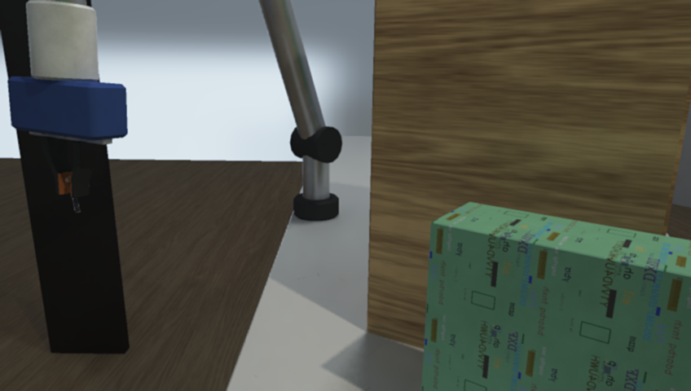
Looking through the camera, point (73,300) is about 1.62 meters away.
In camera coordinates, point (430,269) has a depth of 0.35 meters.
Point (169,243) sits 2.70 meters from the camera.
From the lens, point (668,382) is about 0.27 meters away.
